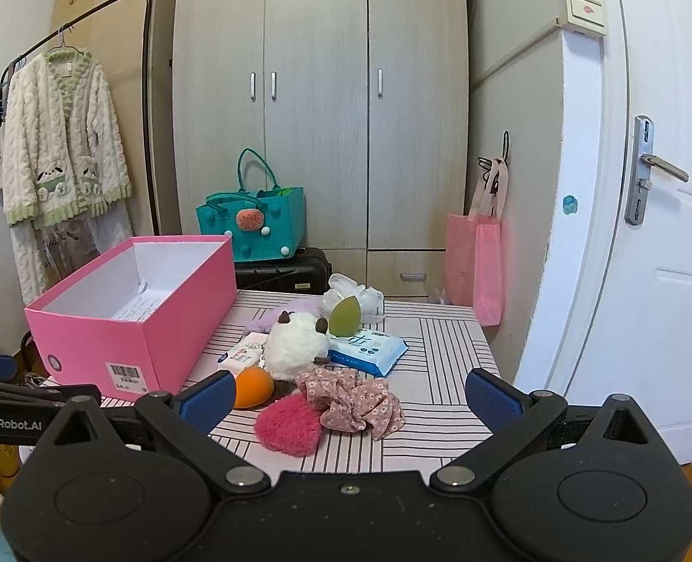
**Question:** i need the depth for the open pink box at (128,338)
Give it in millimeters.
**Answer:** 301 millimeters.

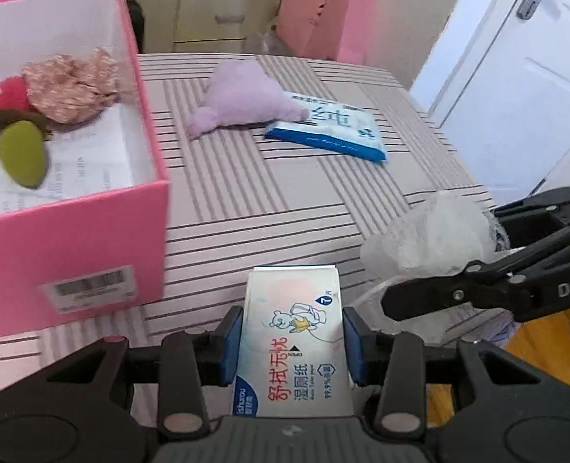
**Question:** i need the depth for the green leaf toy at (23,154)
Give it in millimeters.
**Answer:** 221 millimeters.

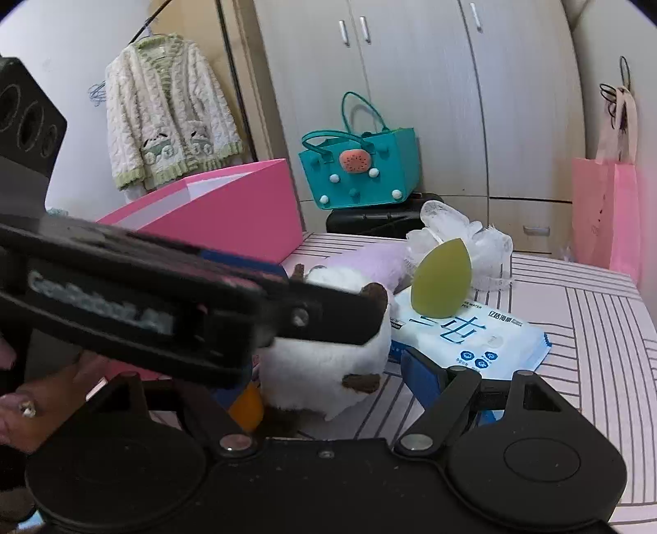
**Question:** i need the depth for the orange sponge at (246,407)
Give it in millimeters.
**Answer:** 143 millimeters.

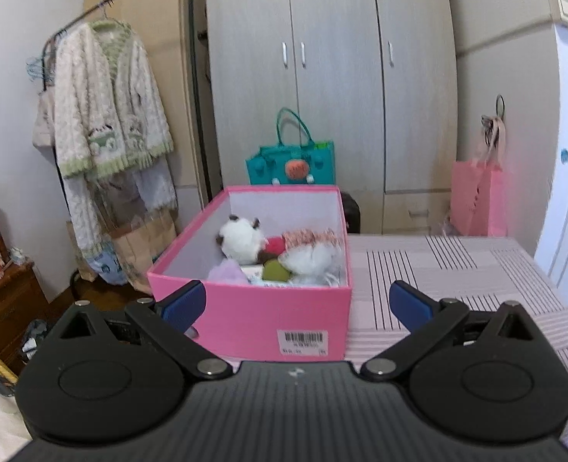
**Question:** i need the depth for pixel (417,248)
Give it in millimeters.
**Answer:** 495 millimeters.

